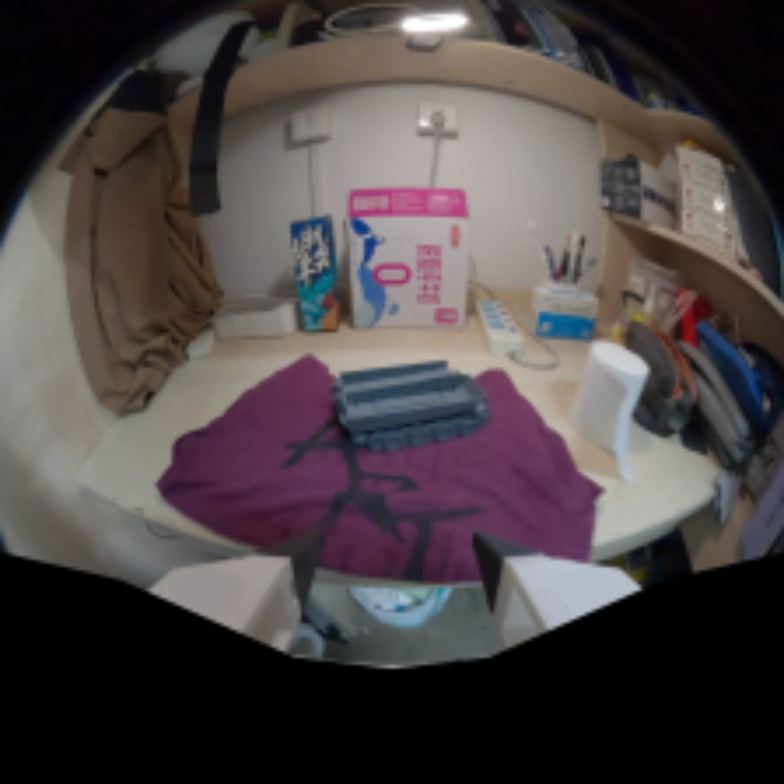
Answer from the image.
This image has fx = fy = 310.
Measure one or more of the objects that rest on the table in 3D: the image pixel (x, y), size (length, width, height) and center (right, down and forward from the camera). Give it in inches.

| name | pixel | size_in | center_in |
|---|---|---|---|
| purple t-shirt | [278, 467] | [17.5, 11.0, 1.1] | [-0.5, 2.2, 12.6] |

